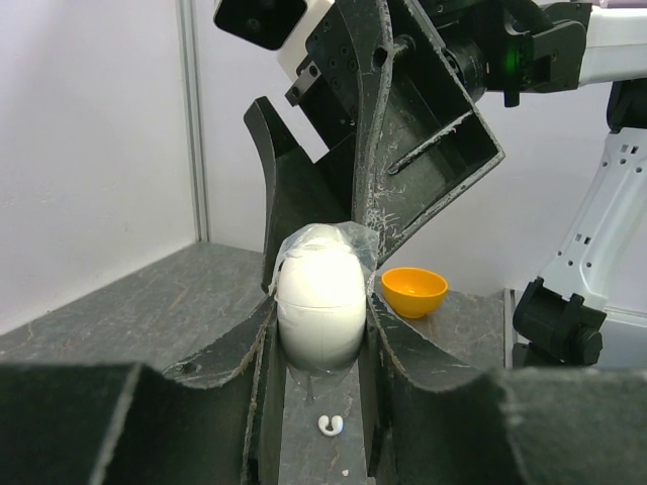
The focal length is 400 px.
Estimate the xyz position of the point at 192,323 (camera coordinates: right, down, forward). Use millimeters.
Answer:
(-220, 129, 637)

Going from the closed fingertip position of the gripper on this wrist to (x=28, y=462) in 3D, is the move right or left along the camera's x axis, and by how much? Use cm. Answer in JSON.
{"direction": "left", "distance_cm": 2.1}

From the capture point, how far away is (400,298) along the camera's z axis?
653mm

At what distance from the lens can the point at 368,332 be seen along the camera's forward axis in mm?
106

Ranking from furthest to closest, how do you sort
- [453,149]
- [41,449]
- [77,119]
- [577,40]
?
[77,119], [577,40], [453,149], [41,449]

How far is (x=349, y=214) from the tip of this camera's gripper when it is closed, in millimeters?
101

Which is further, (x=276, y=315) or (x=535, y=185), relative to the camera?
(x=535, y=185)

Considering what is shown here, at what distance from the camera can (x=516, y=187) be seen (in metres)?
0.73

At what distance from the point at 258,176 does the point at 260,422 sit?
87.6 centimetres

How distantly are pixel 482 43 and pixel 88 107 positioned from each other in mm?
687

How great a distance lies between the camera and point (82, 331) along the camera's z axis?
605mm

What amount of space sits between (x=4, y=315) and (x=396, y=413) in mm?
765

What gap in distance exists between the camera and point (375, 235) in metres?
0.14

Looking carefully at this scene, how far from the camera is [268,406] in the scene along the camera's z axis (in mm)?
84

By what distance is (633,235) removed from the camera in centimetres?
42.2

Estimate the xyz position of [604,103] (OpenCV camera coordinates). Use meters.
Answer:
(0.449, -0.230, 0.640)

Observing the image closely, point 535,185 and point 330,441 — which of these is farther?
point 535,185

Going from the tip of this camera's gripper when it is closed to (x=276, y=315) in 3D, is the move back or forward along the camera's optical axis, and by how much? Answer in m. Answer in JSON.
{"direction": "back", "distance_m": 0.036}

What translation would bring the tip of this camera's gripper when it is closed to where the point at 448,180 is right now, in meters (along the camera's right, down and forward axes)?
(0.051, -0.045, 0.016)

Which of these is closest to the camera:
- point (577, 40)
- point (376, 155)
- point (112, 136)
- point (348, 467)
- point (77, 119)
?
point (376, 155)

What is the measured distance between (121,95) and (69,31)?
0.422ft

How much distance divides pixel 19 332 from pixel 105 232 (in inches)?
9.21

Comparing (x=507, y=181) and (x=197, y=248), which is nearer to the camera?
(x=507, y=181)

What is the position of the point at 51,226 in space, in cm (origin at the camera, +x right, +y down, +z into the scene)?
(-47.2, -2.9, 66.6)

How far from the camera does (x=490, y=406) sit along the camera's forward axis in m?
0.04

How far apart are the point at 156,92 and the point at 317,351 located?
2.890 feet

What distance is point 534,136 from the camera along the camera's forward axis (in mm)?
692
